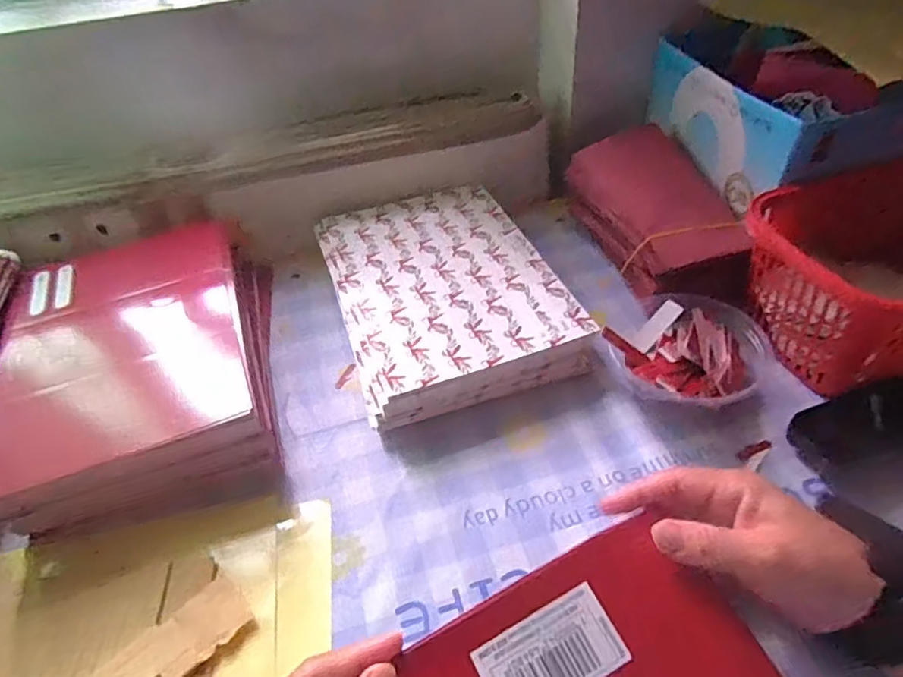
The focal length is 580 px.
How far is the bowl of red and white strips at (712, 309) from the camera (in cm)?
46.5
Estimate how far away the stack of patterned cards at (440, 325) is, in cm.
54.5
